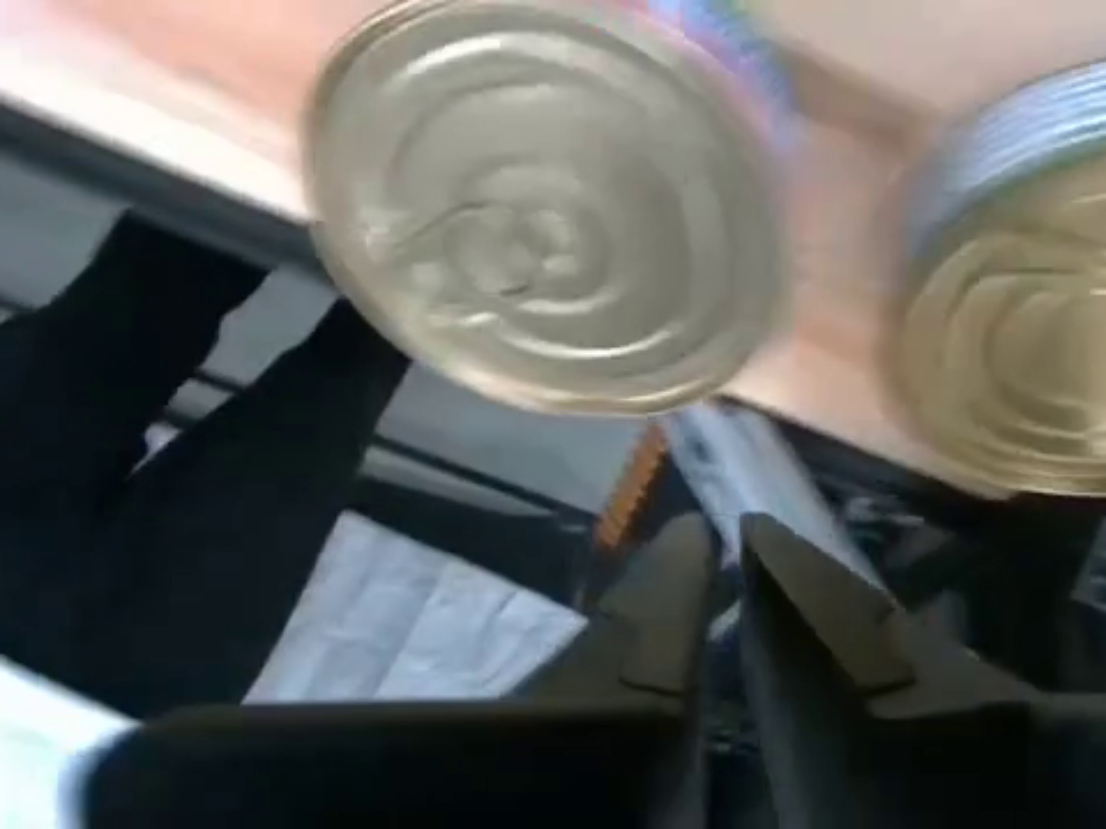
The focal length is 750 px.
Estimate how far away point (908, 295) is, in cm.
13.9
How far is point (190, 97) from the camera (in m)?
0.173
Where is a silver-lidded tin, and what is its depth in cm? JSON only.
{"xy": [542, 164], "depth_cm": 12.2}
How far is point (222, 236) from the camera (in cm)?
20.5
